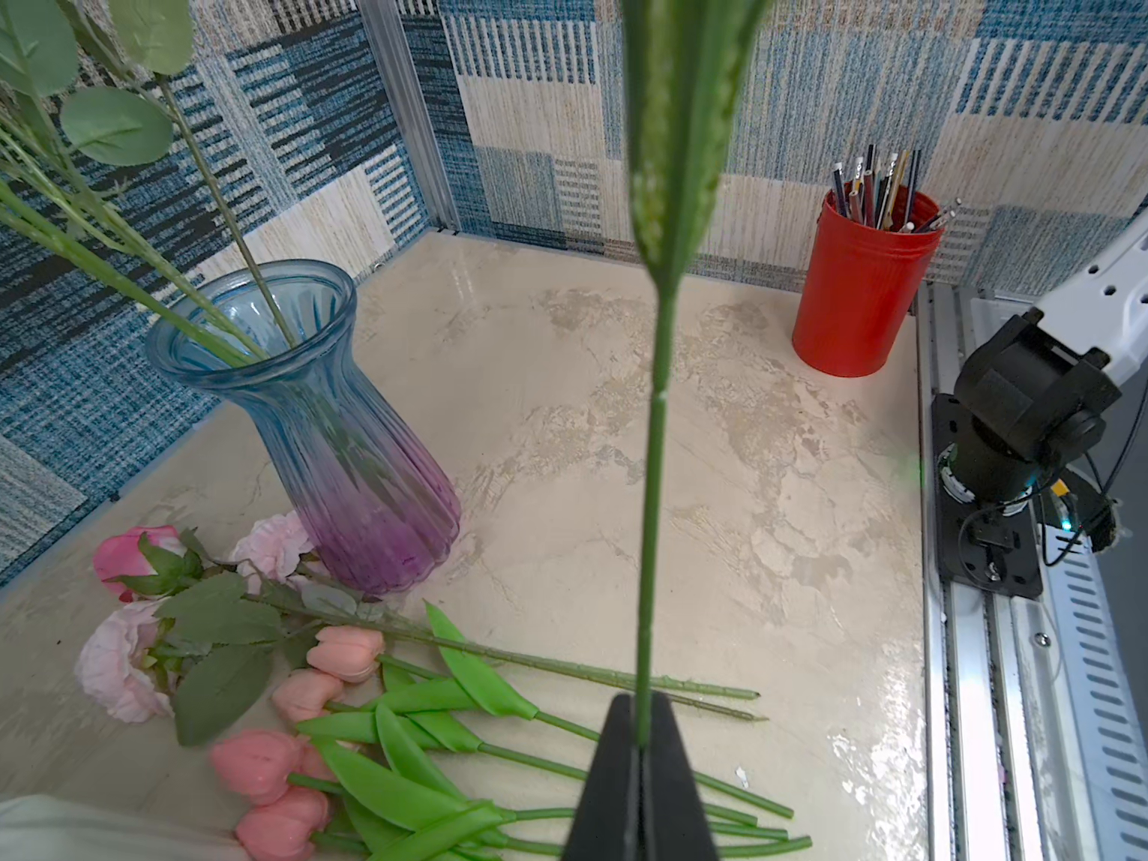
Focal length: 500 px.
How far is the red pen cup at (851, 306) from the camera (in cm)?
49.0
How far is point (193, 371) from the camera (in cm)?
24.6
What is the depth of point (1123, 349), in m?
0.31
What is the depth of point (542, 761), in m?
0.32
